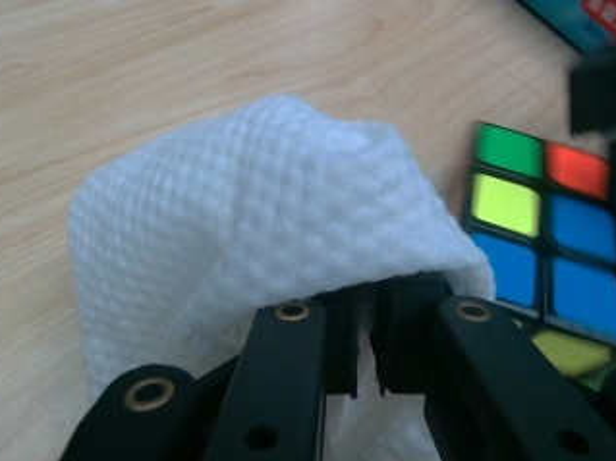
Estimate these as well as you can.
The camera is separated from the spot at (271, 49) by 0.216 meters.
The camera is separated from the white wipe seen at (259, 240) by 0.075 meters.
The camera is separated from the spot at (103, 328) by 0.099 meters.
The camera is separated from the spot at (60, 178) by 0.162 meters.
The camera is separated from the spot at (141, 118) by 0.182 meters.
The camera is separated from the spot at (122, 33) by 0.213 meters.
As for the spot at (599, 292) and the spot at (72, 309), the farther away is the spot at (72, 309).
